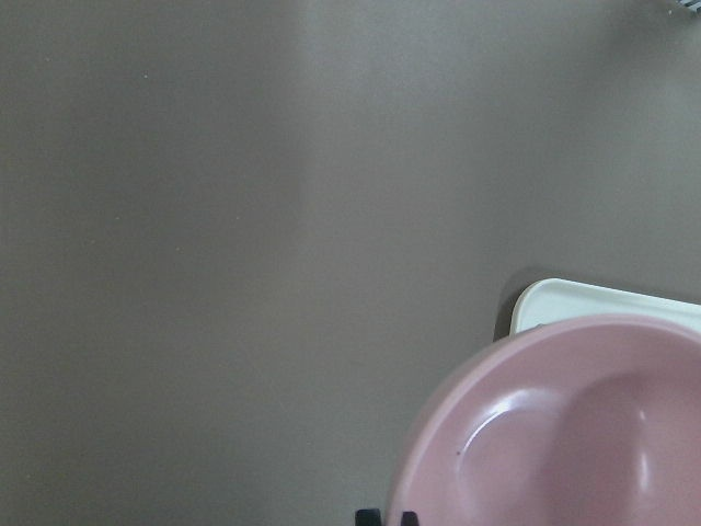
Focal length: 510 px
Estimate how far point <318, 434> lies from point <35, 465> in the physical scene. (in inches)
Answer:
6.2 in
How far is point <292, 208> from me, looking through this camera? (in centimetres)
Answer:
32.1 cm
